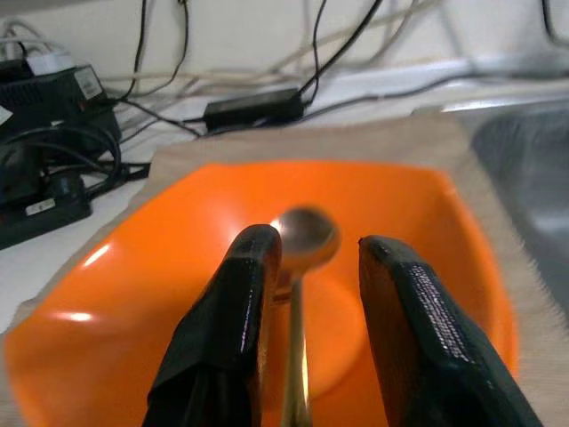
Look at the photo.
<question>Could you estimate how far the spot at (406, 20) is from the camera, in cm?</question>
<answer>46.2</answer>
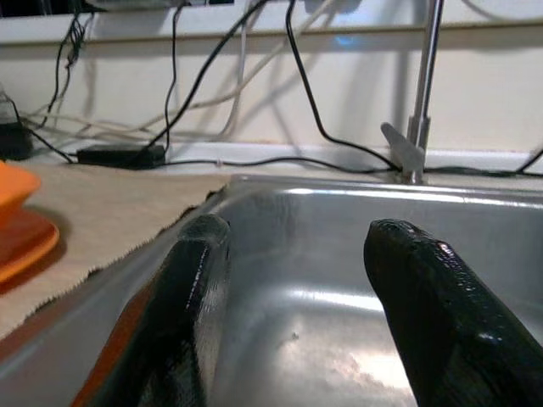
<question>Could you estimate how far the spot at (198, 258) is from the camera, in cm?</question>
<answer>7.2</answer>
